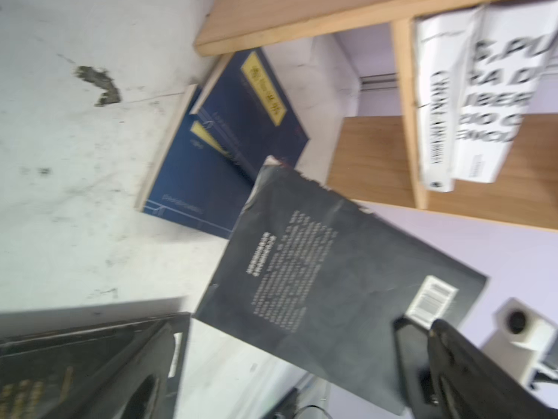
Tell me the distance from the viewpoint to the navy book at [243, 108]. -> The navy book at [243, 108] sits about 30.4 centimeters away.
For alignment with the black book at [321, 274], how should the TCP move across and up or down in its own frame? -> The in-plane displacement from the gripper axis to the black book at [321, 274] amounts to 1.7 centimeters to the right and 6.5 centimeters down.
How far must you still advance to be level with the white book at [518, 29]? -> Looks like 11.5 centimeters.
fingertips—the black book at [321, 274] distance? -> 11.9 centimeters, roughly.
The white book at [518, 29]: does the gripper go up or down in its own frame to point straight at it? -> To aim directly at the white book at [518, 29], the end effector must shift, in its own frame, up.
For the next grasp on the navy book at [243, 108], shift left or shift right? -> Left, judging by the image.
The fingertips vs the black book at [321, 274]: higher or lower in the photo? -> The fingertips are lower in the photo.
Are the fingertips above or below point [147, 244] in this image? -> In the image, the fingertips are below point [147, 244].
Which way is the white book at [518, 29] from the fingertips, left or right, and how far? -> Around 13.3 centimeters to the right.
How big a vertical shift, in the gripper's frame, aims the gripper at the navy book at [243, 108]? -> You need 3.4 centimeters up.
